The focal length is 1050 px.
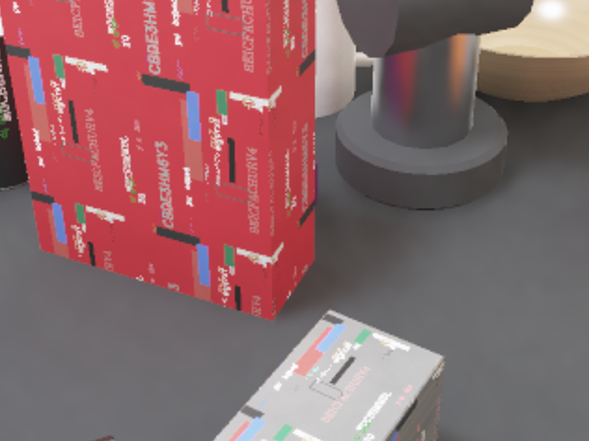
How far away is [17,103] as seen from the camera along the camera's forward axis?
0.596m

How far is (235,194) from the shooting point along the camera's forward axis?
566 mm

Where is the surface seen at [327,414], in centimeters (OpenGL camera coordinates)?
(1.4, -8.4, -46.3)

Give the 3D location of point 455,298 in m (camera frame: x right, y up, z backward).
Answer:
(0.094, -0.046, -0.627)

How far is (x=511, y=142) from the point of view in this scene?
76.3 cm

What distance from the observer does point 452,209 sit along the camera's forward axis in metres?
0.698

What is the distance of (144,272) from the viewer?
24.91 inches

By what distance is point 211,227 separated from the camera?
1.928ft

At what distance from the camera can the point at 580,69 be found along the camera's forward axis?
0.738m

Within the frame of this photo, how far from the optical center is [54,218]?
0.639m

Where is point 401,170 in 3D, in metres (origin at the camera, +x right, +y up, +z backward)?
(0.068, 0.033, -0.678)

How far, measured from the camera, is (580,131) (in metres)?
0.774
